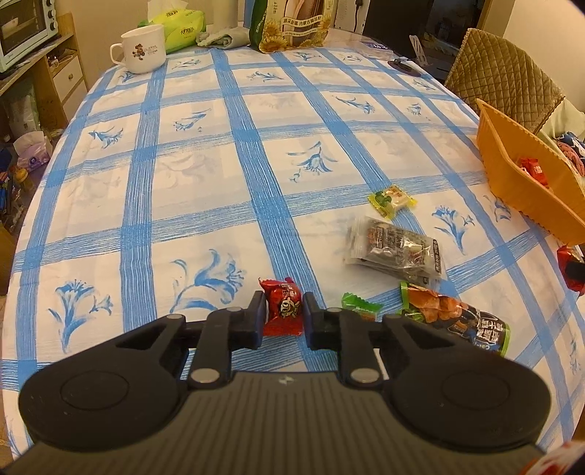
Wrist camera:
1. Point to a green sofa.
I can't see the green sofa here.
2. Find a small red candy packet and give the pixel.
[283, 305]
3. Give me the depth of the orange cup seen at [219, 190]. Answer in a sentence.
I can't spot any orange cup.
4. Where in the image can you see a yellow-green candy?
[391, 199]
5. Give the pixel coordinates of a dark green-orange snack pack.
[453, 322]
